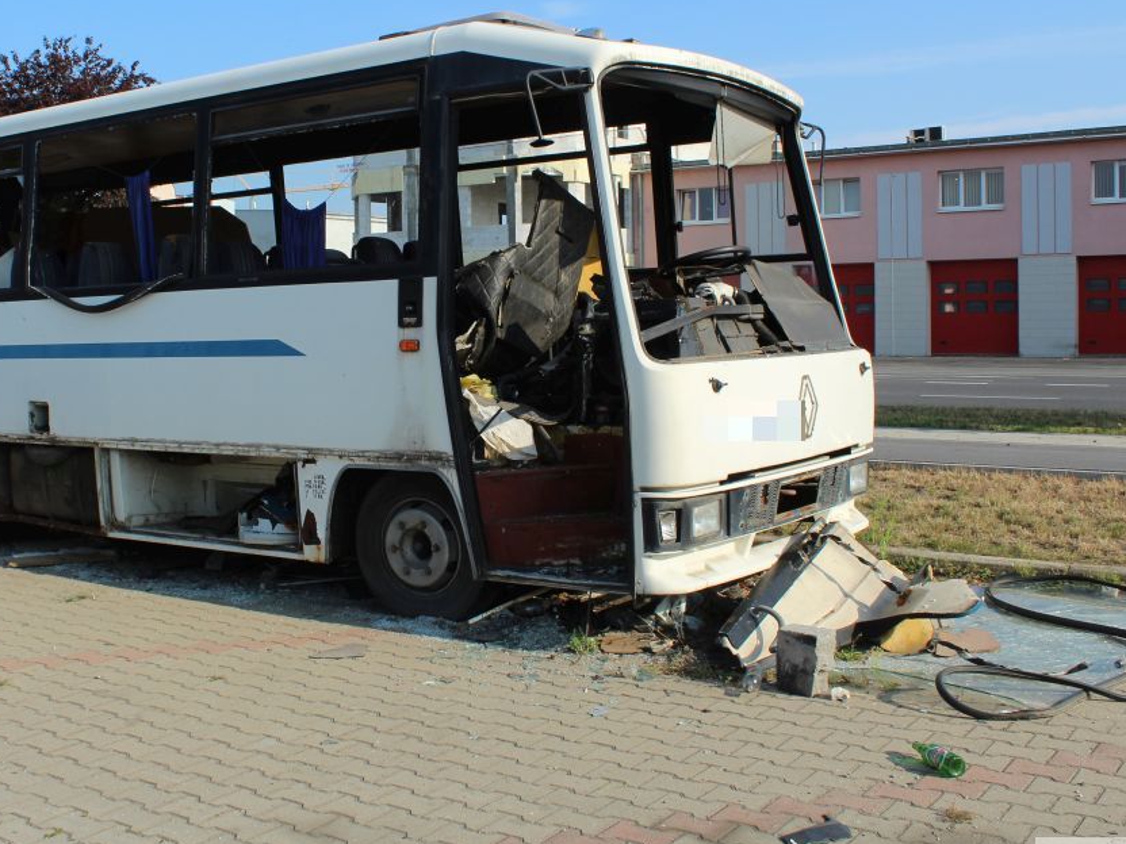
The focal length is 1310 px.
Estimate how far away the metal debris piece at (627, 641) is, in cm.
652.7
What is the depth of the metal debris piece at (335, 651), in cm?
667.6
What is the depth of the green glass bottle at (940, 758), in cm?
474.2
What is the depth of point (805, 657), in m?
5.78
